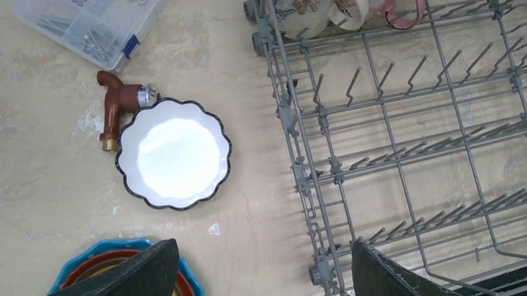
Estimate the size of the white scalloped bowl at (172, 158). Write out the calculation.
Real size: about 13.5 cm
Edge pixels: (119, 149), (228, 158)
Apparent size = sqrt((228 - 119)^2 + (158 - 149)^2) = 109 px
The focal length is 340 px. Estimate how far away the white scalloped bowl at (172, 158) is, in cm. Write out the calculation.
Depth = focal length * real size / apparent size = 340 * 13.5 / 109 = 42.1 cm
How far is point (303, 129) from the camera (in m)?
0.360
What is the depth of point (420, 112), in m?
0.512
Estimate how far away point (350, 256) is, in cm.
47.6
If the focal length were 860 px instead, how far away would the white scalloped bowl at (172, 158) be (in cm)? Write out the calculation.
Depth = focal length * real size / apparent size = 860 * 13.5 / 109 = 106.5 cm
